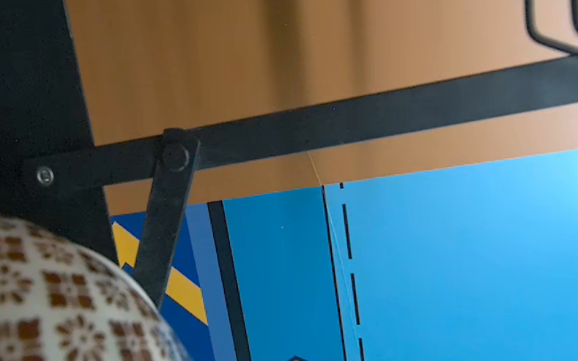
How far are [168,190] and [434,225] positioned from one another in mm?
209

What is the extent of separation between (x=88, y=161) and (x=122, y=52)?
6.29 inches

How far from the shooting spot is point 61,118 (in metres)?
0.150

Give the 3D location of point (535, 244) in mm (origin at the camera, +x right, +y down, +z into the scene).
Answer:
(145, 36, 315)

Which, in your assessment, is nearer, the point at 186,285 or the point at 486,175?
the point at 486,175

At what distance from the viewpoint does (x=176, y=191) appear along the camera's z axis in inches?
5.81

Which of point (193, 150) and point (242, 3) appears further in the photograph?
point (242, 3)

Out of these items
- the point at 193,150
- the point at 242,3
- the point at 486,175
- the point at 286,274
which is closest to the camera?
the point at 193,150

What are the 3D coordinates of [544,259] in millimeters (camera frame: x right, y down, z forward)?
(151, 45, 318)

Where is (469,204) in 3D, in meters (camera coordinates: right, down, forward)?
(0.105, 0.013, 0.310)

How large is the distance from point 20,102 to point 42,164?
20mm

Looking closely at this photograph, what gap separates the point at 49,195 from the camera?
0.495 ft

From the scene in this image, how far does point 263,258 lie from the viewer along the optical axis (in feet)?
1.059

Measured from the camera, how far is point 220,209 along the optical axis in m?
0.315

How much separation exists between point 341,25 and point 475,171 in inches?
4.42

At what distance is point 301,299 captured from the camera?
0.330m

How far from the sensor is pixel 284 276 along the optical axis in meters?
0.326

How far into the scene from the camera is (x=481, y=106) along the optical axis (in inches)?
5.71

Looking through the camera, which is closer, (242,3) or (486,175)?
(242,3)

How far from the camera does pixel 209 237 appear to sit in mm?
320

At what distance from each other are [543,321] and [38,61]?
320mm

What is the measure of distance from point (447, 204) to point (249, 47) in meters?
0.148

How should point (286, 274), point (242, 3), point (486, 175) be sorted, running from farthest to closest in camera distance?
1. point (286, 274)
2. point (486, 175)
3. point (242, 3)
